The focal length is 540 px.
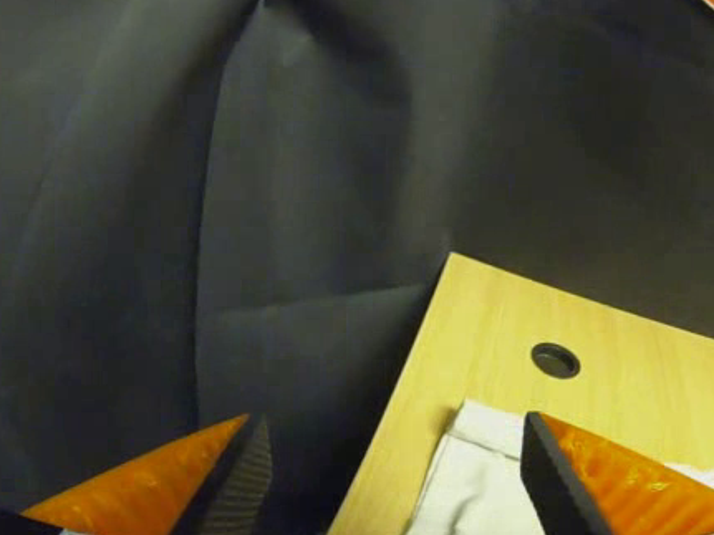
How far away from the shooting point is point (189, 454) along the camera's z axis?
12.2 cm

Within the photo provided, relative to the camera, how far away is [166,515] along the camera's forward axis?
0.10 m

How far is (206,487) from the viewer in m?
0.11

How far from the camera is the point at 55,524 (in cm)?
8.5

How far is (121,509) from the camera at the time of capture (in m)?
0.10
